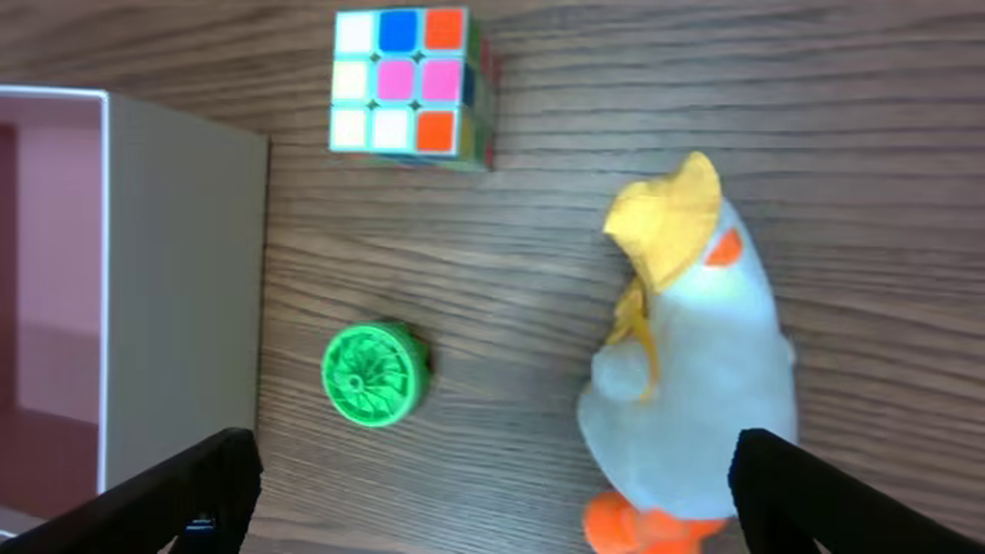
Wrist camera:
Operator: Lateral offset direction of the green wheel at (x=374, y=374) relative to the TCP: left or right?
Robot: left
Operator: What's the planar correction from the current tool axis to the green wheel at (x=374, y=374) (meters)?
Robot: Move 0.06 meters to the left and 0.07 meters down.
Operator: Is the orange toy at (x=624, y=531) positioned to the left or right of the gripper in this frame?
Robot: Confirmed: right.
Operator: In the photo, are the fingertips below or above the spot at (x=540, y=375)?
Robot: In the photo, the fingertips are below the spot at (x=540, y=375).
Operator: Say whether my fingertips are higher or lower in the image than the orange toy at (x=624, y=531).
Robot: In the image, the fingertips appear higher than the orange toy at (x=624, y=531).
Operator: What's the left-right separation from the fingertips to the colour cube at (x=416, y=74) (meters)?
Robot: Roughly 0.03 meters to the left.
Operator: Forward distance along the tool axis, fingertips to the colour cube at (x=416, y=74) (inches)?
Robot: Roughly 5 inches.
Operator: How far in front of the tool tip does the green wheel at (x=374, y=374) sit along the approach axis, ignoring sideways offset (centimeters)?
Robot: 13 centimeters forward.
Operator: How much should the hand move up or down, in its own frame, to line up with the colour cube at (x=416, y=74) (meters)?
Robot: Move the gripper 0.06 meters up.
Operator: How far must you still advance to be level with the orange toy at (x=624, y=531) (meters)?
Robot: I'd say 0.06 meters.
